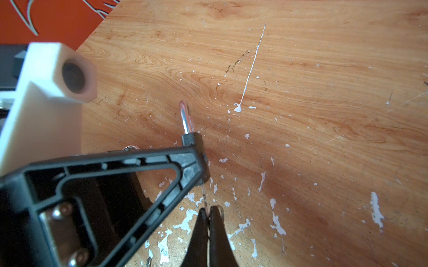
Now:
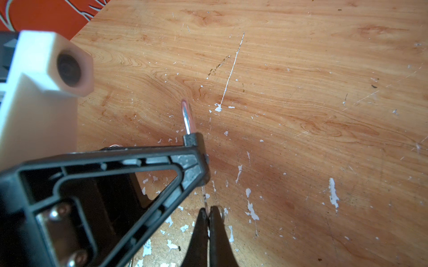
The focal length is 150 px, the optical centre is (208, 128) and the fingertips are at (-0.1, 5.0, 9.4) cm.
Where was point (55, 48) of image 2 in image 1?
[61, 57]
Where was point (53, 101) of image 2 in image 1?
[59, 107]
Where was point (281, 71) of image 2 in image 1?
[309, 67]
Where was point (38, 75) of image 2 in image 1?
[44, 83]
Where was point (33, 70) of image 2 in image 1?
[40, 78]
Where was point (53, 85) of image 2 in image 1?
[59, 92]
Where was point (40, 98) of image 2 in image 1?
[47, 104]
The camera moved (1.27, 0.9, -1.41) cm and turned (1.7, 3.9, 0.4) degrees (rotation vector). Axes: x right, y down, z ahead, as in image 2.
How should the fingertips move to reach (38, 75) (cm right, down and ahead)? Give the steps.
In image 1: (44, 83)
Lens distortion: small, but non-square pixels can throw off triangulation
Depth by eye ≈ 8.5 cm
Right of the camera ≈ -9.7 cm
Down from the camera ≈ -2.8 cm
Offset = (right, down, depth) - fingertips = (-9.7, -2.8, 8.5) - (-0.1, 5.0, 9.4) = (-9.6, -7.8, -0.9) cm
If I closed now, would that point be between the fingertips? no
